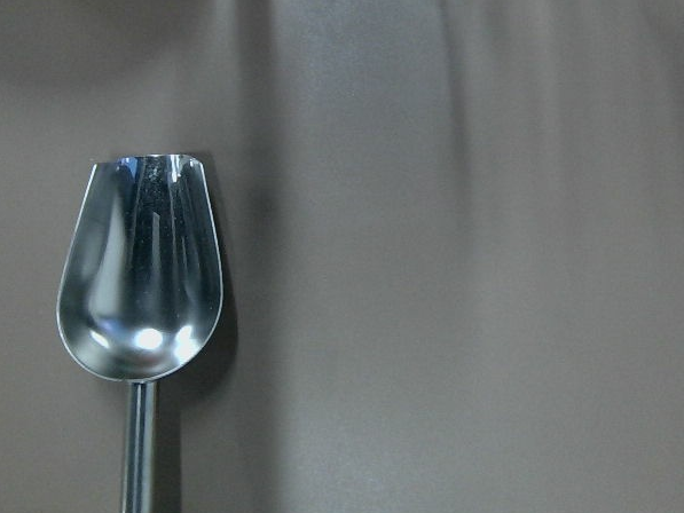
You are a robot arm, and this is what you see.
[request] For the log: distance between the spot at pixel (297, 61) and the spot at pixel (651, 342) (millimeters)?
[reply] Looks like 299 millimeters.
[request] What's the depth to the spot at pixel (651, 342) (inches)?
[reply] About 13.6 inches from the camera.
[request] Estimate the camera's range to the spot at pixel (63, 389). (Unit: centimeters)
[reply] I'd estimate 34.7 centimeters.
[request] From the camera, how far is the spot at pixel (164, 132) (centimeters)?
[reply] Maybe 35.3 centimeters.
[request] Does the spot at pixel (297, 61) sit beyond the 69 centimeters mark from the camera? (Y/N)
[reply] N.
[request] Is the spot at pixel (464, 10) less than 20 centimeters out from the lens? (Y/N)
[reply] N.
